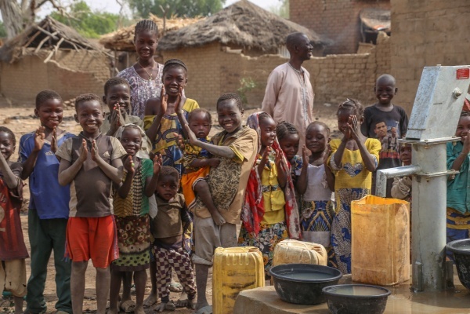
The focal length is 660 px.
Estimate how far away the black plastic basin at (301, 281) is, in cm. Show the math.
Edges: (270, 275), (342, 275)
Actual size ≈ 29.5 cm
Apparent size = 342 - 270 = 72 px
Depth = focal length × actual size / apparent size = 660 × 29.5 / 72 = 270.4 cm
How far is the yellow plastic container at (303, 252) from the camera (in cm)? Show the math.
Edges: (273, 253), (327, 252)
Actual size ≈ 26.1 cm
Apparent size = √((327 - 273)² + (253 - 252)²) = 54 px
Depth = focal length × actual size / apparent size = 660 × 26.1 / 54 = 319.0 cm
